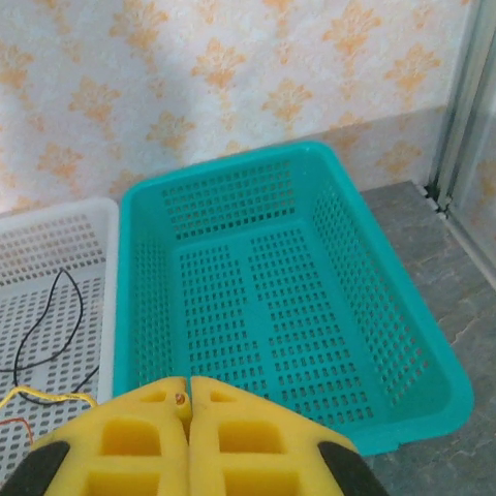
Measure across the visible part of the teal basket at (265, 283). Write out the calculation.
Actual size ~ 27.2 cm
Edges: (118, 289), (423, 301)
Size in the image = sqrt((423 - 118)**2 + (301 - 289)**2) = 305 px
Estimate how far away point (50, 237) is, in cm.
53.1
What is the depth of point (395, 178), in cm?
56.8
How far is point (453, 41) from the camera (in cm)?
43.8
